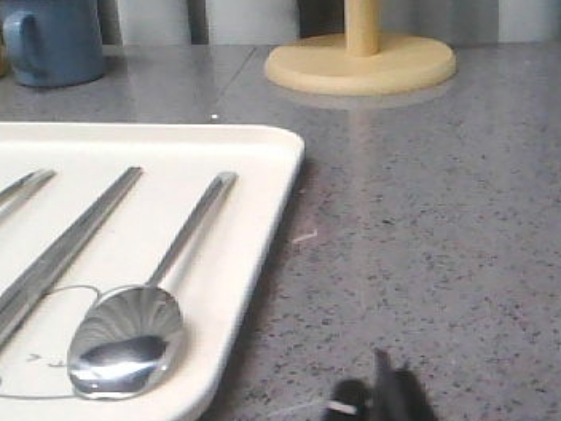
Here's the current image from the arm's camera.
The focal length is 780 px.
Which is more close to camera, point (254, 166) or point (115, 270)?
Answer:
point (115, 270)
At what distance from the camera does point (295, 243) appear in mm? Number only.
Answer:
350
Which is at less depth: point (270, 142) or point (300, 329)?
Answer:
point (300, 329)
how far away is point (486, 327) from the camera in this shot
Use mm. Number only.
Answer:
279
Point (2, 375) — depth in mm? Number only.
Answer:
276
